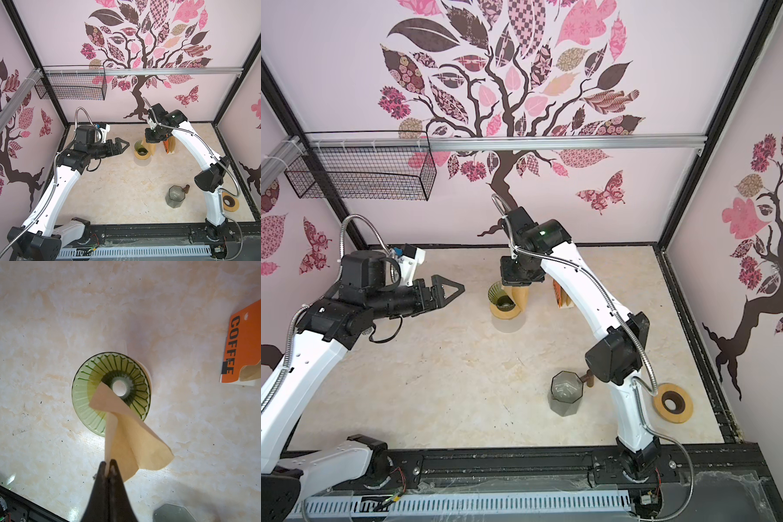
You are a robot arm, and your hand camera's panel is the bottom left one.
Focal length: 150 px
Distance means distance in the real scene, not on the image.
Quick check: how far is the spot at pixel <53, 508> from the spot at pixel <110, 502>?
~45.3 centimeters
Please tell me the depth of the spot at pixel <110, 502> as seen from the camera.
The camera is 6.4 centimeters from the spot at pixel <110, 502>.
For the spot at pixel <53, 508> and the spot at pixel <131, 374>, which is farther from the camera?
The spot at pixel <53, 508> sits farther back.
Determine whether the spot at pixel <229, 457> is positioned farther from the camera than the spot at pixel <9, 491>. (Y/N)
N.
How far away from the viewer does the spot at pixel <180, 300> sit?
It's about 28.8 centimeters away.
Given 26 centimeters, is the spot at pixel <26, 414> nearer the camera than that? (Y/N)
N.
